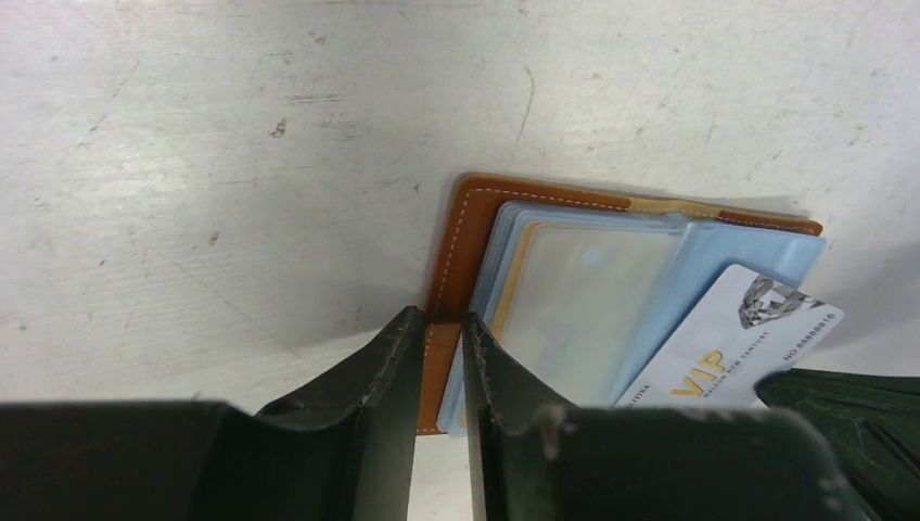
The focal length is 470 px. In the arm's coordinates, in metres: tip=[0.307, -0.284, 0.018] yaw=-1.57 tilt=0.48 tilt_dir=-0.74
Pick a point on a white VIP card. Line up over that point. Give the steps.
White VIP card: pixel (755, 322)
Where the gripper would land: (437, 311)
Error right in the image ≈ 0.122 m
Error up in the image ≈ -0.019 m
Image right, in the arm's axes = (cos(yaw), sin(yaw)) = (cos(-1.57), sin(-1.57)) = (0.001, -1.000)
Image up, in the arm's axes = (-sin(yaw), cos(yaw)) = (1.000, 0.001)
Move = error right · image right + error up · image up = 0.122 · (0.001, -1.000) + (-0.019) · (1.000, 0.001) = (-0.019, -0.122) m
Target = tip + move = (0.307, -0.284) + (-0.019, -0.122) = (0.288, -0.406) m
Distance to move = √((-0.019)² + (-0.122)²) = 0.123 m
Lined up before the move (within 0.02 m)? 0.123 ≥ 0.02, so no
